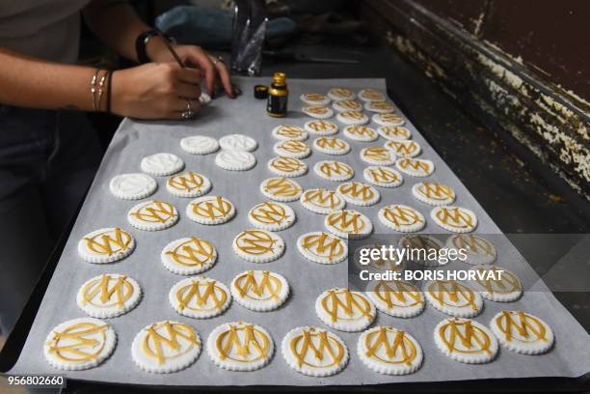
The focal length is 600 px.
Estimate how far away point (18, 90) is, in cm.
59.9
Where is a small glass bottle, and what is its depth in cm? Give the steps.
Pixel: (278, 97)
Edges: (276, 117), (280, 72)
Apparent size = √((280 − 276)² + (117 − 72)²) = 45 px
Real size ≈ 5.6 cm
Depth = focal length × real size / apparent size = 600 × 5.6 / 45 = 74.7 cm
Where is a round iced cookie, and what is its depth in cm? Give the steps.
Pixel: (79, 344)
Edges: (43, 352), (116, 335)
Apparent size = √((116 − 43)² + (352 − 335)²) = 75 px
Real size ≈ 5.5 cm
Depth = focal length × real size / apparent size = 600 × 5.5 / 75 = 44.0 cm
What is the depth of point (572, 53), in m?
0.62
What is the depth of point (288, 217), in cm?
58.9
